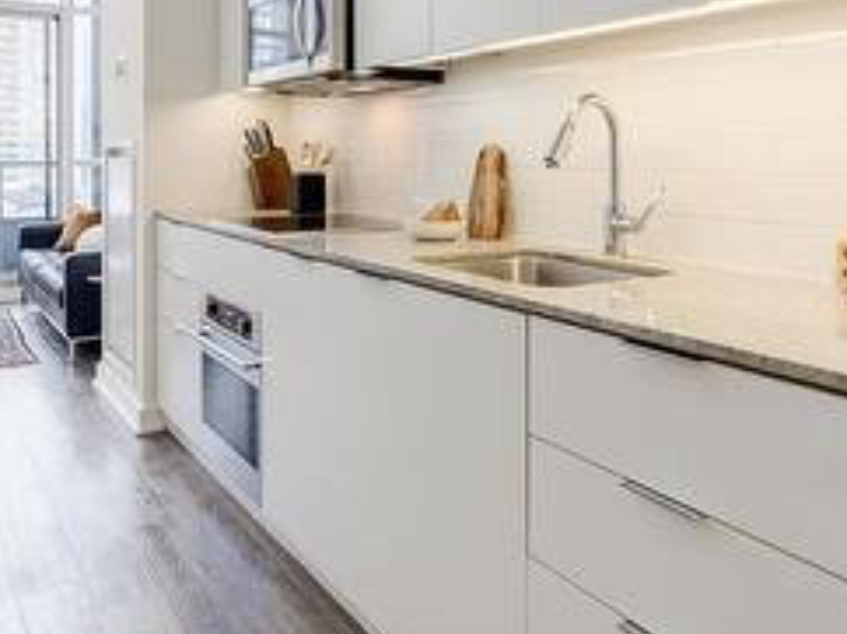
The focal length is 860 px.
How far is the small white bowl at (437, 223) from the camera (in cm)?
266.1
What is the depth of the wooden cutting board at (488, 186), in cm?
257.2
